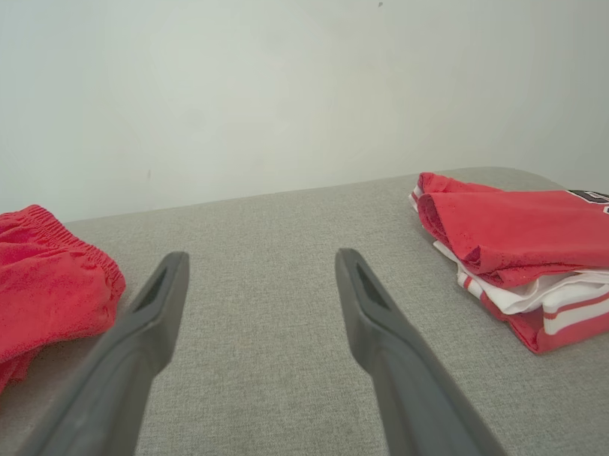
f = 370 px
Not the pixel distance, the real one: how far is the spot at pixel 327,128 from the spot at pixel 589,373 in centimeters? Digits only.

44.4

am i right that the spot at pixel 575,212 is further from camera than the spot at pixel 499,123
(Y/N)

N

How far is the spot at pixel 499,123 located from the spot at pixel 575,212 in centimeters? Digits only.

34.3

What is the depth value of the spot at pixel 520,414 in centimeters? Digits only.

19.8

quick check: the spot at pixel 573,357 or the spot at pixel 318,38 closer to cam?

spot at pixel 573,357

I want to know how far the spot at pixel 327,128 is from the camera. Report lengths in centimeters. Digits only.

57.2

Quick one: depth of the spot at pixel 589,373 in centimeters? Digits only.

21.8

